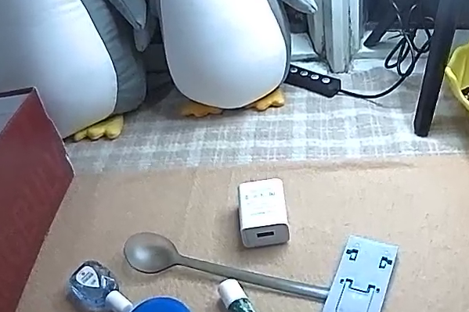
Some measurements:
Q: how wide the white charger at pixel (259, 199) is? (Unit: metres) Leave out the unit.
A: 0.036
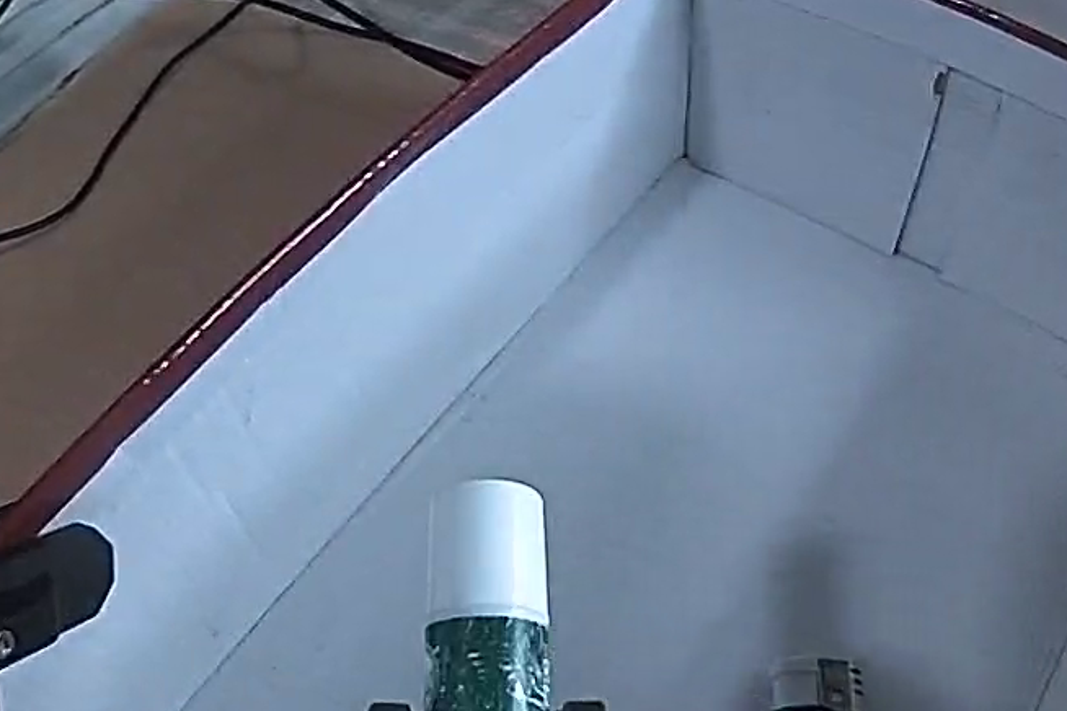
Q: how wide the white cap at pixel (491, 566) is? (Unit: metres) Leave out the unit.
A: 0.015
